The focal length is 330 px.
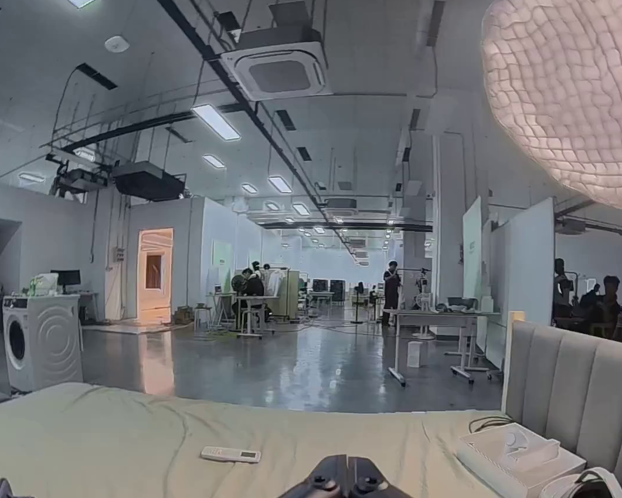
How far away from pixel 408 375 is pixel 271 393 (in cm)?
154.0

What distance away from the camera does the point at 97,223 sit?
22.961ft

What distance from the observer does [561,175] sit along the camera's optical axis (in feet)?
3.20

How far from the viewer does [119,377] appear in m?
3.04

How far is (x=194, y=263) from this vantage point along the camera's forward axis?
7.25 m

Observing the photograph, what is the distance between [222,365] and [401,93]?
600.6cm

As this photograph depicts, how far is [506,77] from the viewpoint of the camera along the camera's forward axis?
3.093 ft

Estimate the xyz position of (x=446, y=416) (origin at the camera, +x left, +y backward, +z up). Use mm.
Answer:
(-473, -992, -573)

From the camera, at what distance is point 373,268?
7.17 m

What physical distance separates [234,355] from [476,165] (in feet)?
18.20

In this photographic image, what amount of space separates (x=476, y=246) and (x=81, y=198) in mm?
8220

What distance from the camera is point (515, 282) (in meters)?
3.05

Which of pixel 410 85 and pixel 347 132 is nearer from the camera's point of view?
pixel 410 85

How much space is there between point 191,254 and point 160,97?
11.350 feet

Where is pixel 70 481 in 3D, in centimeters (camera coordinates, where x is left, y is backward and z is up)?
(57.5, -50.2, -47.9)

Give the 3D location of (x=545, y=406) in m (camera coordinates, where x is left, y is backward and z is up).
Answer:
(-0.663, -0.706, -0.415)

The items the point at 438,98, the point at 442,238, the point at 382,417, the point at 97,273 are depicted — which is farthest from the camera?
the point at 97,273

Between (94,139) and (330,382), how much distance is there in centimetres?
600.3

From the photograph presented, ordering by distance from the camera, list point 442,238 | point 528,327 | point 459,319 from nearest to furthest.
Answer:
point 528,327, point 459,319, point 442,238

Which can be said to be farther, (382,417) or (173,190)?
(173,190)

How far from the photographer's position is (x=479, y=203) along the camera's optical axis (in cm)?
391.7

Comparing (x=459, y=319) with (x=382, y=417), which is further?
(x=459, y=319)

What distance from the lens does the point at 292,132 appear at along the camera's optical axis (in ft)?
25.99
